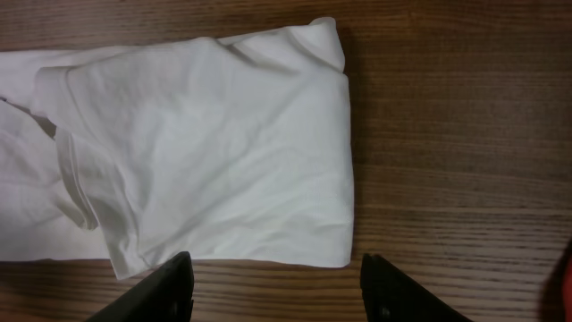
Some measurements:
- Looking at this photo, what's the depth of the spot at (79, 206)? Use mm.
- 241 millimetres.
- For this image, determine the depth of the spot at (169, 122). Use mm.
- 215 millimetres.
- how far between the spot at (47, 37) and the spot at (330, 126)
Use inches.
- 9 inches.
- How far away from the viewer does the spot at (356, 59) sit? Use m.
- 0.20 metres.
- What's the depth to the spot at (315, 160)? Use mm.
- 205 millimetres.
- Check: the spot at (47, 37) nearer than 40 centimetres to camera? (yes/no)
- Yes.
